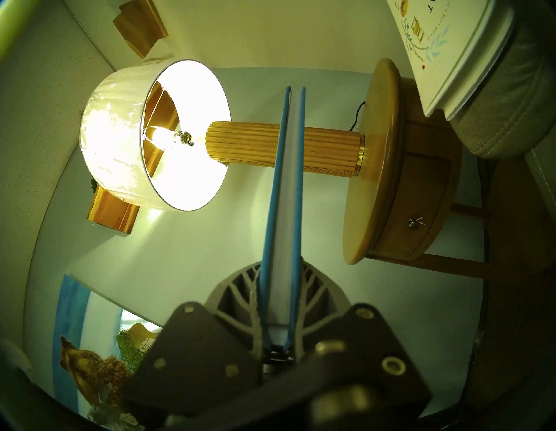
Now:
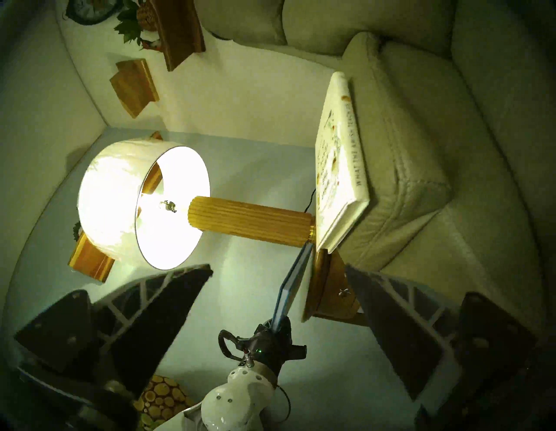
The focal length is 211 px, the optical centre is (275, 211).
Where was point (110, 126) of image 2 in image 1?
hidden
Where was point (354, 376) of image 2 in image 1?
[399, 326]
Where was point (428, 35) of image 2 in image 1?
out of view
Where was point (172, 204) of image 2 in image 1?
[188, 135]
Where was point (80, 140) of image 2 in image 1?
hidden
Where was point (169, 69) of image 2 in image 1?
out of view
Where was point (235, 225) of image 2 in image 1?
[262, 151]
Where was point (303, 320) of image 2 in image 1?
[354, 261]
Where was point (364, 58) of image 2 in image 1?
out of view
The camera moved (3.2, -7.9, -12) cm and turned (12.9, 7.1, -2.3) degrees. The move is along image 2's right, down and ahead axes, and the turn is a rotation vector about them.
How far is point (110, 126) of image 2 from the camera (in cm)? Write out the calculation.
Match in image 1: hidden, so can't triangulate
Depth by eye: about 167.0 cm
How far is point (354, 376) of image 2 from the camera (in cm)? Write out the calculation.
Match in image 1: (399, 326)
Lens distortion: too large to triangulate
Depth by eye: about 75.8 cm
